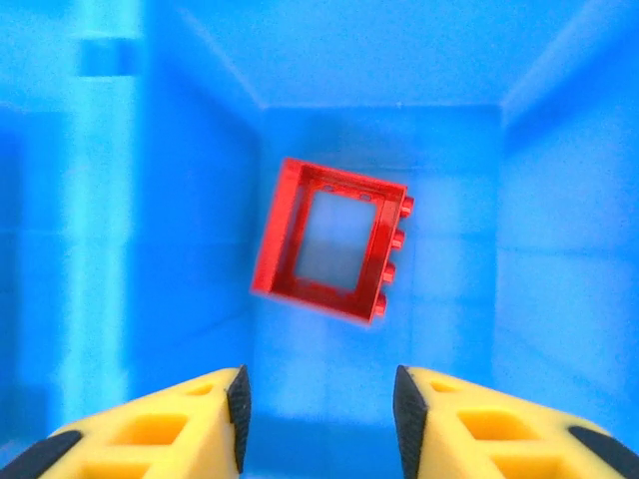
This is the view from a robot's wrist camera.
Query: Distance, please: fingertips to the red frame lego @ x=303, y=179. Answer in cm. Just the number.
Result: 12.1
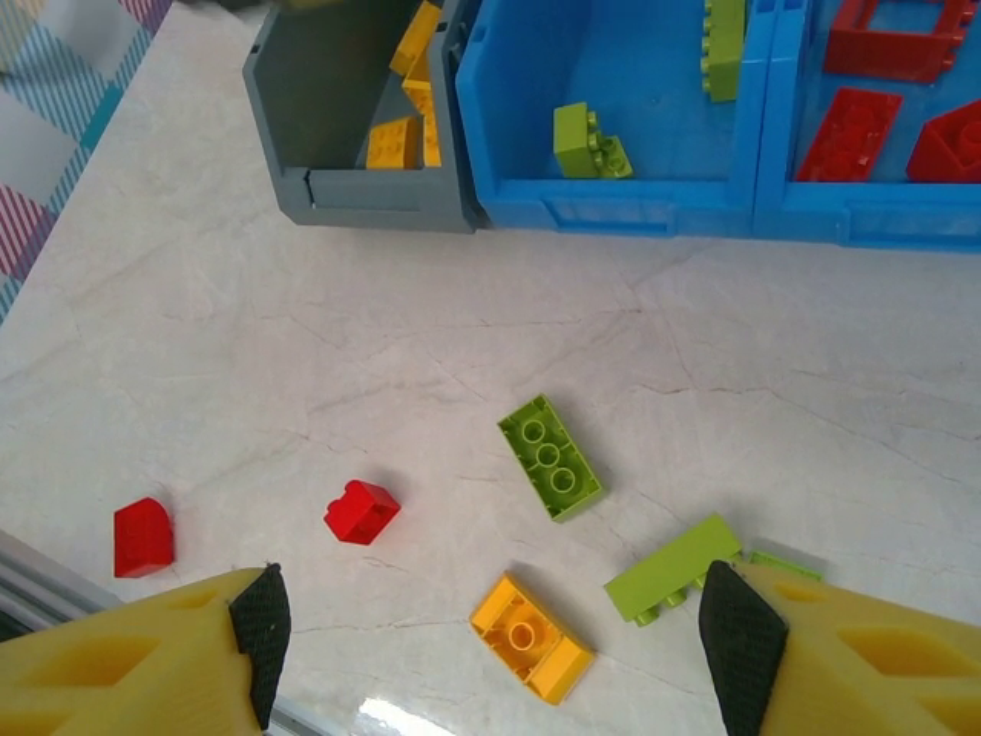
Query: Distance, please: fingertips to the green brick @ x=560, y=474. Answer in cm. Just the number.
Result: 23.5
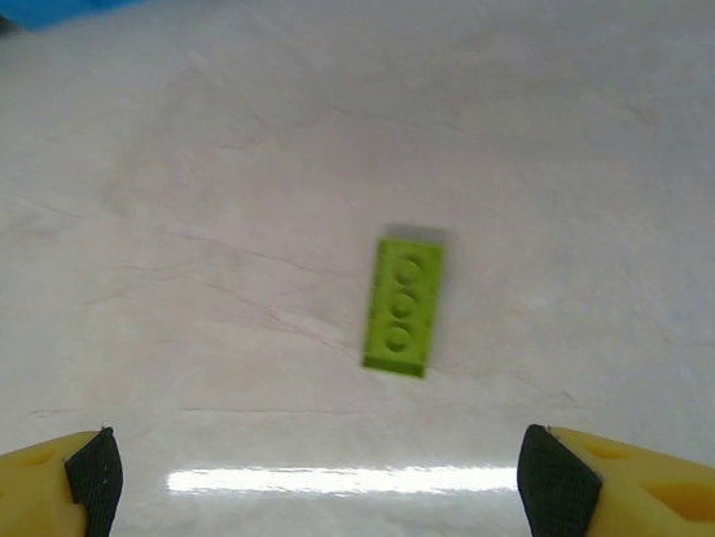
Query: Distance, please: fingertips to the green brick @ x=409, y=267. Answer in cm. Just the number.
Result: 16.1
